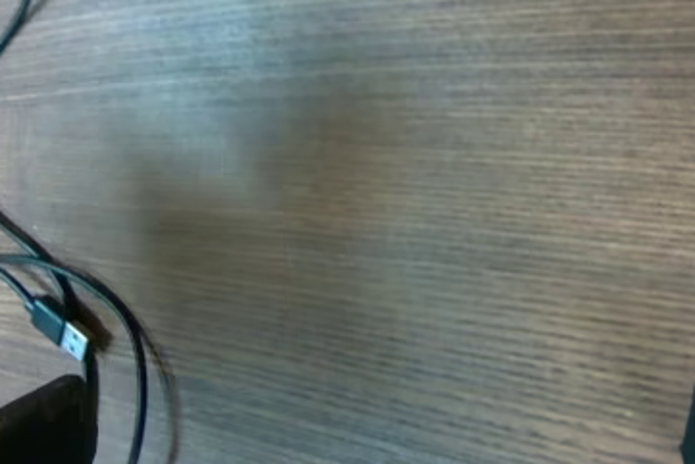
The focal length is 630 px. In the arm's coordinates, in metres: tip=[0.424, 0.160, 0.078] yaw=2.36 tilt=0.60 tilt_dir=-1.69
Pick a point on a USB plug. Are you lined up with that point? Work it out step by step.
USB plug: pixel (62, 330)
Going straight down, the gripper lands at: (523, 315)
Gap right in the image ≈ -0.183 m
Gap up in the image ≈ -0.020 m
Image right, in the arm's axes = (cos(yaw), sin(yaw)) = (cos(2.36), sin(2.36)) = (-0.710, 0.704)
Image up, in the arm's axes = (-sin(yaw), cos(yaw)) = (-0.704, -0.710)
Move = gap right · image right + gap up · image up = -0.183 · (-0.710, 0.704) + (-0.020) · (-0.704, -0.710) = (0.144, -0.115) m
Goal = tip + move = (0.424, 0.160) + (0.144, -0.115) = (0.568, 0.045) m
Length of the move = √(0.144² + (-0.115)²) = 0.184 m
Lined up (within 0.02 m)? 0.184 ≥ 0.02, so no
